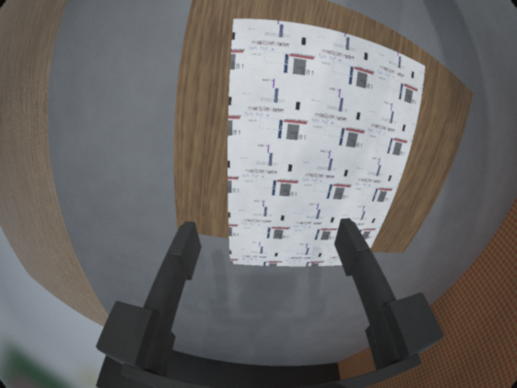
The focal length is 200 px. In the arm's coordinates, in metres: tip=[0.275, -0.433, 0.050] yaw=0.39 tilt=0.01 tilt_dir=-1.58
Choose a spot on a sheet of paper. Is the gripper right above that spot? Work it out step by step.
Sheet of paper: pixel (313, 139)
Where the gripper would land: (265, 183)
Error right in the picture ≈ 0.047 m
Error up in the picture ≈ 0.049 m
Picture right, in the arm's axes = (cos(yaw), sin(yaw)) = (cos(0.39), sin(0.39)) = (0.925, 0.380)
Picture up, in the arm's axes = (-sin(yaw), cos(yaw)) = (-0.380, 0.925)
Move = error right × picture right + error up × picture up = 0.047 × (0.925, 0.380) + 0.049 × (-0.380, 0.925) = (0.025, 0.063) m
Target = tip + move = (0.275, -0.433) + (0.025, 0.063) = (0.300, -0.370) m
Length of the move = √(0.025² + 0.063²) = 0.068 m
Lined up (within 0.02 m)? 0.068 ≥ 0.02, so no
